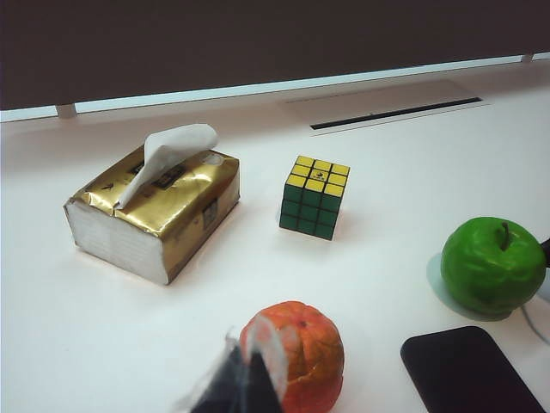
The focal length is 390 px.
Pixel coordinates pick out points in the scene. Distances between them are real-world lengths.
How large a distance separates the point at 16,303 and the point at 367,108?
55.1 cm

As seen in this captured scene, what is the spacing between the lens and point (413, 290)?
363 millimetres

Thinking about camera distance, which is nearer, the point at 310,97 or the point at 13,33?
the point at 13,33

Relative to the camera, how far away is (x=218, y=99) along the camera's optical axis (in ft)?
2.061

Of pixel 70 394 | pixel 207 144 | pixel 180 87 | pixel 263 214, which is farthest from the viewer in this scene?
pixel 180 87

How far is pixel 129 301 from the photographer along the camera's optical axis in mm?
325

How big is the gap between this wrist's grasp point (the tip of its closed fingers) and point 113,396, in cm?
22.0

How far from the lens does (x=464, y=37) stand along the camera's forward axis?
0.787 m

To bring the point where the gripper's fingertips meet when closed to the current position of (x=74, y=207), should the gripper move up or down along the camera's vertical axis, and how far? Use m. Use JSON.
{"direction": "up", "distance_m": 0.038}

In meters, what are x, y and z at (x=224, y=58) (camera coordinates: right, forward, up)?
(-0.085, 0.581, 0.222)

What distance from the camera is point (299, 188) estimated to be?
14.77 inches

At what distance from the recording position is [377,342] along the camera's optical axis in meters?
0.317

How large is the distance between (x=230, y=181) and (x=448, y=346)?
0.242 metres

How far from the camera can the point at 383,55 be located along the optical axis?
72.0 cm

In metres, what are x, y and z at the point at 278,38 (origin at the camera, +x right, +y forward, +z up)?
(-0.007, 0.602, 0.260)

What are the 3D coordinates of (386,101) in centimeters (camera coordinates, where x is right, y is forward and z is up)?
(18.2, 68.4, 18.4)

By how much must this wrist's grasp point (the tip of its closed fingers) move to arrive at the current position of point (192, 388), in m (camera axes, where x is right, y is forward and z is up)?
(-0.054, 0.181, -0.089)

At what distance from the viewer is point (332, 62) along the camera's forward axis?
0.676m

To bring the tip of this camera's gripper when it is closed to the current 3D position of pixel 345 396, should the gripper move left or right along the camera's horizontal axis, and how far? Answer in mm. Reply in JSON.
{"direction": "right", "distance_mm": 55}

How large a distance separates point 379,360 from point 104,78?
0.479 meters

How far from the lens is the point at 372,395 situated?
0.930 ft

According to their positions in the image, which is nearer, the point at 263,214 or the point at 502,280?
the point at 502,280

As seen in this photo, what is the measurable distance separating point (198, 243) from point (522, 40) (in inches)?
35.36

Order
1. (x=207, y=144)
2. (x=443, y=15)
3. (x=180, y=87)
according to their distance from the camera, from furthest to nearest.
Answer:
1. (x=443, y=15)
2. (x=180, y=87)
3. (x=207, y=144)

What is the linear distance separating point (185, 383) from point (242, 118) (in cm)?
40.4

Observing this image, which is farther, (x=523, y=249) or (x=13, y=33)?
(x=13, y=33)

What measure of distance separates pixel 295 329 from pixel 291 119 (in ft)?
1.381
